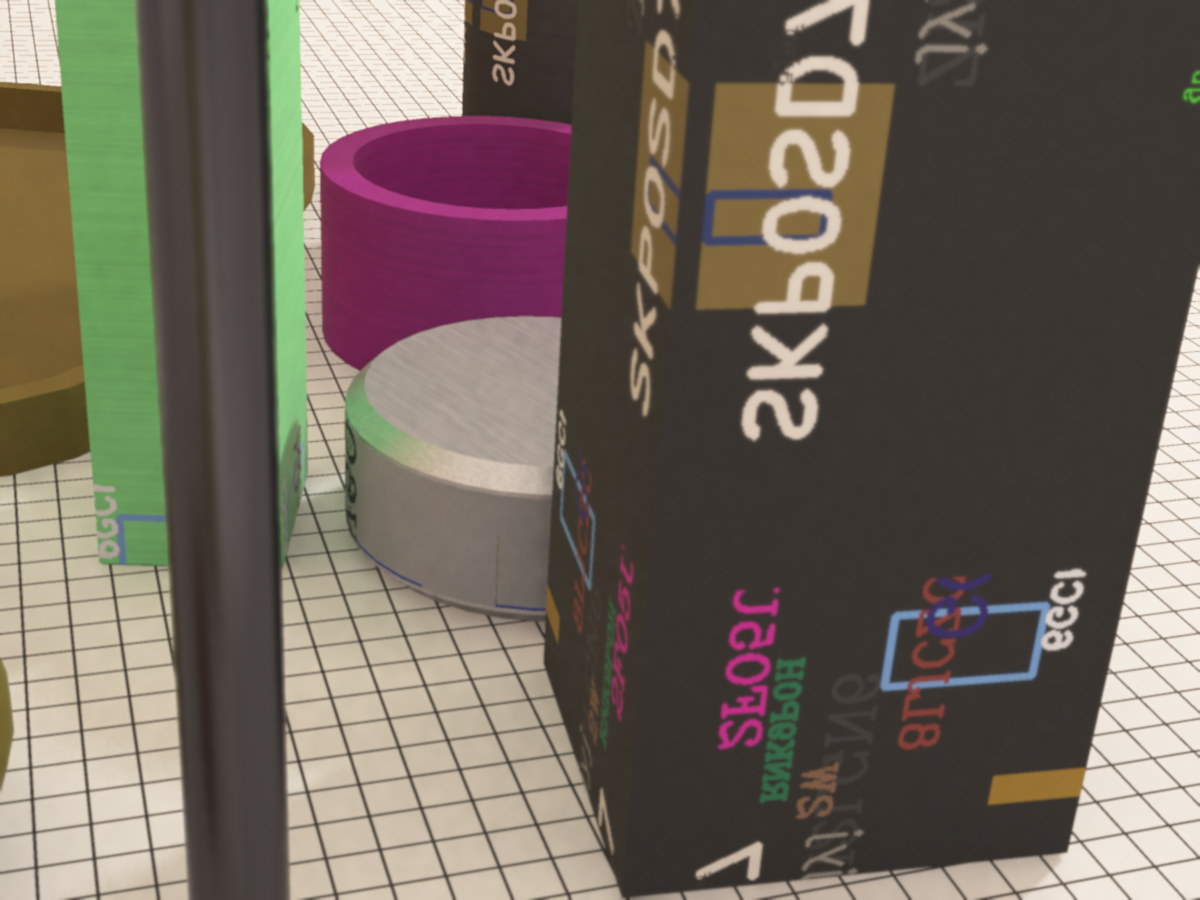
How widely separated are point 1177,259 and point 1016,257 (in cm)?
2.5

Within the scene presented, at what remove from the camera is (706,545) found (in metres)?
0.25

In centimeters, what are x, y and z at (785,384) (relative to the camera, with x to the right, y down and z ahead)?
(2.6, -0.9, 23.9)

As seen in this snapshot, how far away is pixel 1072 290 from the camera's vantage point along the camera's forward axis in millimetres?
242

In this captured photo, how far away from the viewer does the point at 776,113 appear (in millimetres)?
221

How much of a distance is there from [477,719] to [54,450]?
13.8 cm

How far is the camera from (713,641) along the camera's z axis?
25.6 centimetres

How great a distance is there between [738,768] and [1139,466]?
0.08m

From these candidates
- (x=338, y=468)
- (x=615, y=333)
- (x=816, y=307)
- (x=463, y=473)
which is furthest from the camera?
(x=338, y=468)

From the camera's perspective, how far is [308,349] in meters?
0.46

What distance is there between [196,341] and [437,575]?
18.2 cm

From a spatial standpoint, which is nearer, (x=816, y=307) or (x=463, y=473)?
(x=816, y=307)

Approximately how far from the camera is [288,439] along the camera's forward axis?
0.36 meters

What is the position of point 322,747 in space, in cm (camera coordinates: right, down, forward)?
(-4.9, 5.3, 30.7)

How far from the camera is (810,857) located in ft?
0.92

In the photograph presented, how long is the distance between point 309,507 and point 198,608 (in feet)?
0.68

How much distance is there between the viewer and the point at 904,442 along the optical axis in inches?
9.75

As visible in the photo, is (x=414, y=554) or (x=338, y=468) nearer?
(x=414, y=554)

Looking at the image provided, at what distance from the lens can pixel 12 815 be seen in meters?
0.28

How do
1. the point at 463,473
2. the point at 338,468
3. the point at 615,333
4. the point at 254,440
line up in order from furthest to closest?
1. the point at 338,468
2. the point at 463,473
3. the point at 615,333
4. the point at 254,440

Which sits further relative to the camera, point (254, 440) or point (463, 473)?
point (463, 473)

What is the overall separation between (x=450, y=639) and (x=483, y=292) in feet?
0.39

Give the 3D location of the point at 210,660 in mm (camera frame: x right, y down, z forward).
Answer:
(-41, 22, 183)
